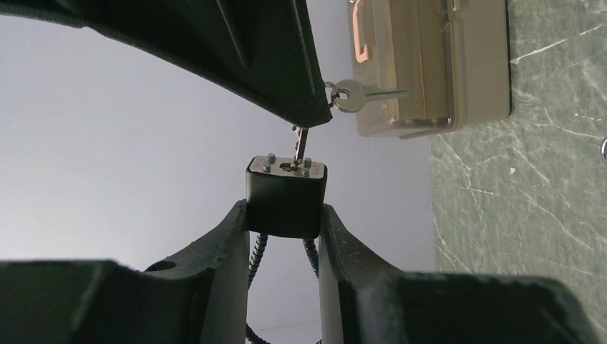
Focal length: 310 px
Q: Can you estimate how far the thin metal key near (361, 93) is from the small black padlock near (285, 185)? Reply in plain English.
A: Looks like 5.0 centimeters.
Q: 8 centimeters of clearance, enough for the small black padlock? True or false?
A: True
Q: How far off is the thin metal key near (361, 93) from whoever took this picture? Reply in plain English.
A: 12.8 centimeters, roughly.
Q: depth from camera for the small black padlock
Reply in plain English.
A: Looks like 12.5 centimeters.
